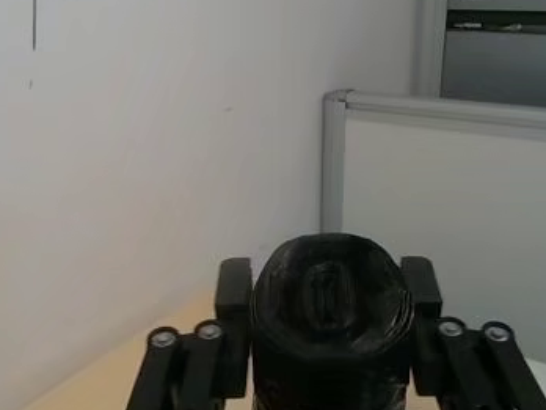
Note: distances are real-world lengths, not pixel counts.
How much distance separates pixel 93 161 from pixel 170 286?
0.546ft

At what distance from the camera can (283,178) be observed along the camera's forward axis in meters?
0.71

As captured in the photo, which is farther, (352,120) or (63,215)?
(352,120)

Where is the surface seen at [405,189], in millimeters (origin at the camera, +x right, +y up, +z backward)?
(160, 19, -740)

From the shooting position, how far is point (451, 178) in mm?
707

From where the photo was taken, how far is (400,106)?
0.71 m

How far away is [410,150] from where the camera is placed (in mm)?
722

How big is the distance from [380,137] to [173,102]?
296 mm

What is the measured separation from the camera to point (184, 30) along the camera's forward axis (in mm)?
518

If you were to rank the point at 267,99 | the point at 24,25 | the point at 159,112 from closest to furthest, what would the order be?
the point at 24,25
the point at 159,112
the point at 267,99

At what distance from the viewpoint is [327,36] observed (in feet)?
2.36

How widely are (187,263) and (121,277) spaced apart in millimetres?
85

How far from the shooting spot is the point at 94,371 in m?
0.51

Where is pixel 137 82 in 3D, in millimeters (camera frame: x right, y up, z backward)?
(-105, 95, -490)

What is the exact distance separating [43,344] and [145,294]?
0.343 feet

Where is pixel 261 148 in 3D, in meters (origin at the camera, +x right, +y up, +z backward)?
(-0.012, 0.059, -0.662)

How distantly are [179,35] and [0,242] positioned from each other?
215 millimetres

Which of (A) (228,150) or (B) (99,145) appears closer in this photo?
(B) (99,145)

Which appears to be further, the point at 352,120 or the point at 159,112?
the point at 352,120

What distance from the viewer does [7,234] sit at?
436 millimetres

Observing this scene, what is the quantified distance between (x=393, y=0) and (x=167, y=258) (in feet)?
1.65

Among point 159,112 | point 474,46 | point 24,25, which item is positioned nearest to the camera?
point 24,25

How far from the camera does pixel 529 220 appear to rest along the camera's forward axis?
2.208 ft
